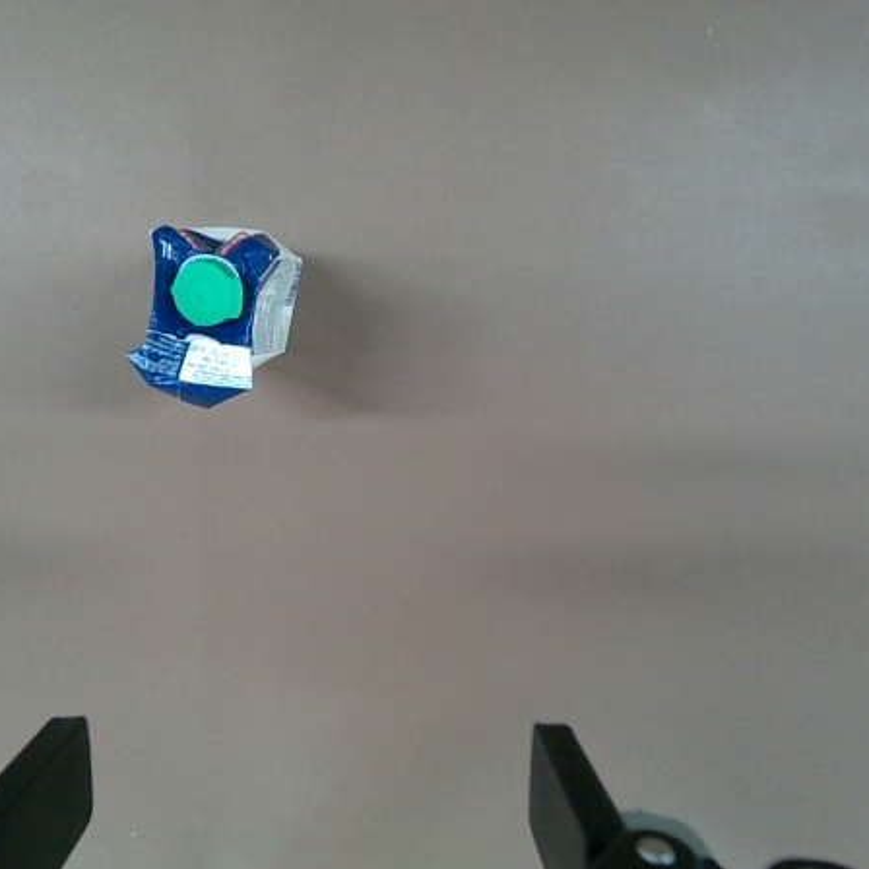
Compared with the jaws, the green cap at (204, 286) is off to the left.
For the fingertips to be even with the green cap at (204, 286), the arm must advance 20.6 cm.
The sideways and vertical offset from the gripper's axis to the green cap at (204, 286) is 6.4 cm to the left and 12.3 cm up.
